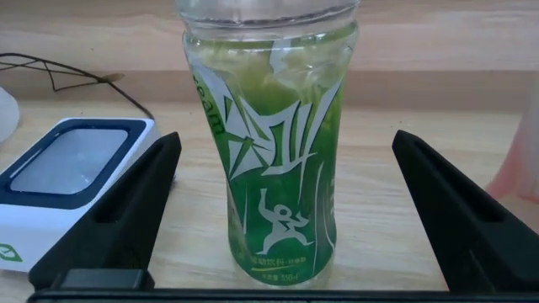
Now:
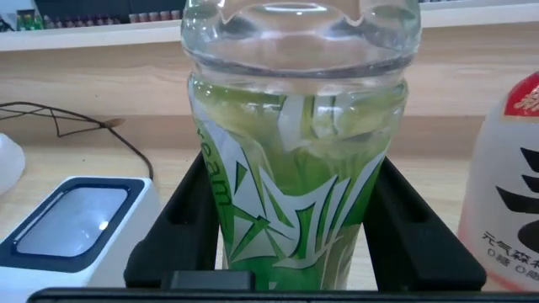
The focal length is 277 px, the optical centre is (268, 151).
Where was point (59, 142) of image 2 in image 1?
[56, 97]
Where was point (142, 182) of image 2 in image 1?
[144, 122]
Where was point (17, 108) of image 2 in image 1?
[8, 60]
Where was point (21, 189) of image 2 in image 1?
[18, 141]
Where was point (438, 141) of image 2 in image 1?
[458, 95]
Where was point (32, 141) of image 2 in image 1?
[27, 96]
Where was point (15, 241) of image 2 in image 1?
[9, 179]
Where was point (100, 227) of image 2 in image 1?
[99, 166]
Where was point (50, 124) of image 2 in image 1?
[46, 79]
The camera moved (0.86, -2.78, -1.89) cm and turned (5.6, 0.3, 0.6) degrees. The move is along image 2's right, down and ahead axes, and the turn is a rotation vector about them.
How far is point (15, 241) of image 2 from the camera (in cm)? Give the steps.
Same point in image 1: (9, 179)
Lens distortion: small
Corrected for the turn = (9, 179) rotated by (-5.6, -0.3, -0.6) degrees = (3, 210)
Disparity in y = 210 − 241 = -31 px
Pixels from centre = 210 − 151 = 59 px
Depth = (focal length × move down − pixels from centre × move ahead) ÷ disparity = (277 × (-2.78) − 59 × (-1.89)) ÷ (-31) = (-770.06 − (-111.51)) ÷ (-31) = -658.55 ÷ (-31) = 21.2 cm
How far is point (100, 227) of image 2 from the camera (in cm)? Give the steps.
Same point in image 1: (99, 166)
Lens distortion: small
Corrected for the turn = (99, 166) rotated by (-5.6, -0.3, -0.6) degrees = (96, 195)
Disparity in y = 195 − 227 = -32 px
Pixels from centre = 195 − 151 = 44 px
Depth = (focal length × move down − pixels from centre × move ahead) ÷ disparity = (277 × (-2.78) − 44 × (-1.89)) ÷ (-32) = (-770.06 − (-83.16)) ÷ (-32) = -686.9 ÷ (-32) = 21.5 cm
